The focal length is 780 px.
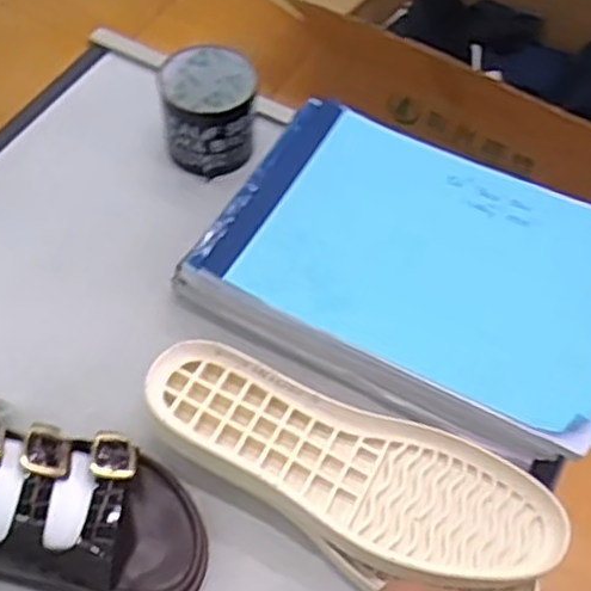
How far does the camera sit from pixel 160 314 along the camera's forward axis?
0.612 metres

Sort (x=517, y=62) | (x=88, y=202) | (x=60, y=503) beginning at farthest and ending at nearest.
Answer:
(x=517, y=62)
(x=88, y=202)
(x=60, y=503)

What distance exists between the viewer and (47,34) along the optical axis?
1895 mm

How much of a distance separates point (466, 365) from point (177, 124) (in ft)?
1.008

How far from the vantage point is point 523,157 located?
149.1 cm

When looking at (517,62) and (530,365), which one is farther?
(517,62)

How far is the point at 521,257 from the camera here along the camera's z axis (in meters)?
0.610

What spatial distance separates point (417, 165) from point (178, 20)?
1.383 meters

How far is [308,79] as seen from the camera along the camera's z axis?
191.9cm

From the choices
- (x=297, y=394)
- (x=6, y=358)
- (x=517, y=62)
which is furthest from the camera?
(x=517, y=62)

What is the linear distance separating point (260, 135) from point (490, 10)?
1219mm

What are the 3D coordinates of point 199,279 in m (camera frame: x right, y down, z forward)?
(-0.071, -0.011, 0.575)

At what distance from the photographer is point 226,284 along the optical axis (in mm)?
565

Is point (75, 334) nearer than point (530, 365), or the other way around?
point (530, 365)

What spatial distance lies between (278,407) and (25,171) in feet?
1.065

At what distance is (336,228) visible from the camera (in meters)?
0.603

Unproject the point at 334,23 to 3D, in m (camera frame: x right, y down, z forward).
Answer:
(0.062, -0.436, 1.290)

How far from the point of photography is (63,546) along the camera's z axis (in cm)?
45.2

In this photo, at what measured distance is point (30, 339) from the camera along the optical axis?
605 millimetres

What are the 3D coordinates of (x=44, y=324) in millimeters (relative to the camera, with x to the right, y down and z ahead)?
(-200, 23, 612)

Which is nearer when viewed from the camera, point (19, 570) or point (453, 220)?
point (19, 570)

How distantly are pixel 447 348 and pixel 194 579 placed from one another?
23.5 centimetres

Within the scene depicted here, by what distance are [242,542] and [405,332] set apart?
0.610ft
